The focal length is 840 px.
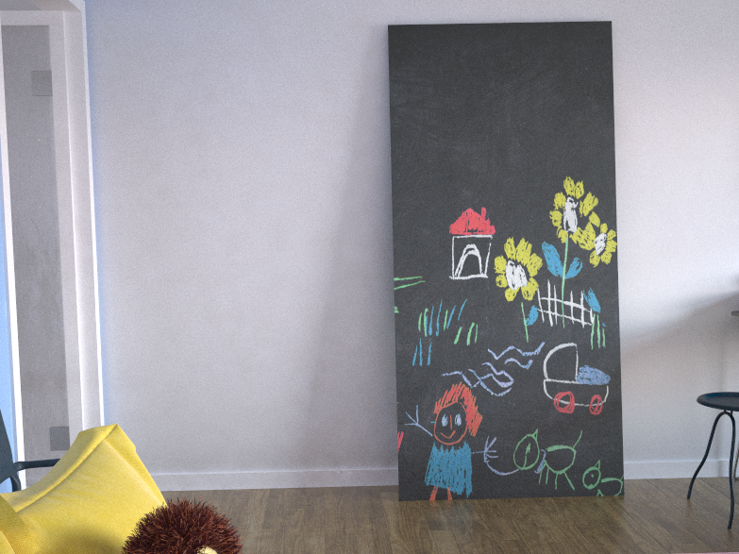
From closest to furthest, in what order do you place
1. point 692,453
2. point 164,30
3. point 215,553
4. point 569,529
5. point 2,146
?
point 215,553, point 2,146, point 569,529, point 164,30, point 692,453

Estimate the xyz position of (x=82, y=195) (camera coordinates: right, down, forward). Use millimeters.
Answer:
(-1215, -344, 3500)

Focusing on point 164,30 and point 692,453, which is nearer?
point 164,30

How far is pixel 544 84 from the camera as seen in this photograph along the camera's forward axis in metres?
3.62

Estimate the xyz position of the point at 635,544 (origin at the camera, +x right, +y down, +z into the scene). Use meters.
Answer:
(0.96, 0.96, 3.03)

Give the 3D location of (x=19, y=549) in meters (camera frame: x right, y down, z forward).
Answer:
(-0.44, 0.35, 1.03)

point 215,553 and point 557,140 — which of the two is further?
point 557,140

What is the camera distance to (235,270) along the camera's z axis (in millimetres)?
3646

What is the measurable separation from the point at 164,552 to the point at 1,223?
175 cm

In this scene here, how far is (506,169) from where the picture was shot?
3.60m

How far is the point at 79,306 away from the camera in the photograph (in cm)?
352

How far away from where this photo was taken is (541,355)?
11.7 feet

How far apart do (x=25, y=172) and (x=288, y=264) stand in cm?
117

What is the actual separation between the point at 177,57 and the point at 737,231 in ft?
8.40

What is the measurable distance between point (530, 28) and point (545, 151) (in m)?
0.53

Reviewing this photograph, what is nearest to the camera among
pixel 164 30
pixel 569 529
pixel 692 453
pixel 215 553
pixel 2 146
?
pixel 215 553

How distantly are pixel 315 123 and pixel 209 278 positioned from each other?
2.69 feet

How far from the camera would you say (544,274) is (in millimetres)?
3588

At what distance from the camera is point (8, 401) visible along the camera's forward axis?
2.55 meters

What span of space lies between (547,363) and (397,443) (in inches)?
28.4

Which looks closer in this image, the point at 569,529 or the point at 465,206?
the point at 569,529

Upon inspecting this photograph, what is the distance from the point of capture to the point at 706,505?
135 inches

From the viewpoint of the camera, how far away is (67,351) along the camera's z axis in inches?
138
